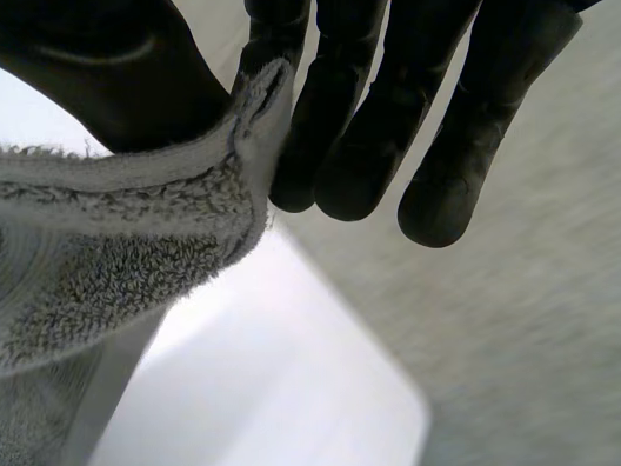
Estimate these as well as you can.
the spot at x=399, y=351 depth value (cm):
75.0
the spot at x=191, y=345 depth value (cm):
54.4
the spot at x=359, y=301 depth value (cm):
75.6
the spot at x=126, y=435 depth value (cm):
42.2
